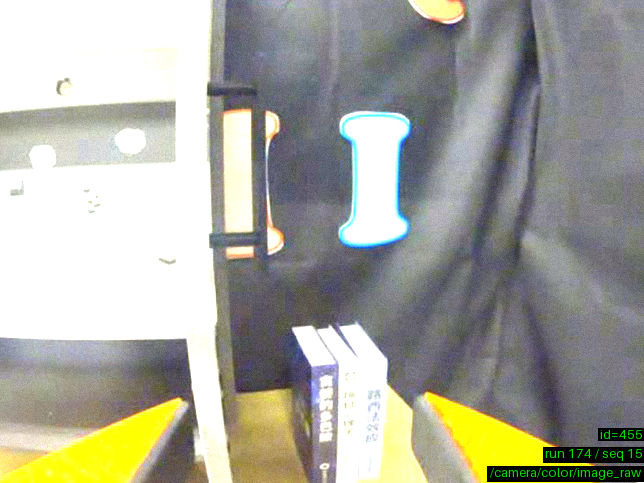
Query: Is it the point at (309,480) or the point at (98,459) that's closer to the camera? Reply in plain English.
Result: The point at (98,459) is closest.
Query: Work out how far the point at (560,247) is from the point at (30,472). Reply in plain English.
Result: Roughly 97.5 centimeters.
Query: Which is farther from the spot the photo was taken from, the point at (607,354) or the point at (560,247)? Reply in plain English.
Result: The point at (560,247) is further.
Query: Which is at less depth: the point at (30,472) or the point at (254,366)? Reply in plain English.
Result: The point at (30,472) is nearer the lens.
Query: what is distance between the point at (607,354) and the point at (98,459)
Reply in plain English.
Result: The distance is about 92.4 centimeters.
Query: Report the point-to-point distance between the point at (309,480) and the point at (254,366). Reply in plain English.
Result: About 34.6 centimeters apart.
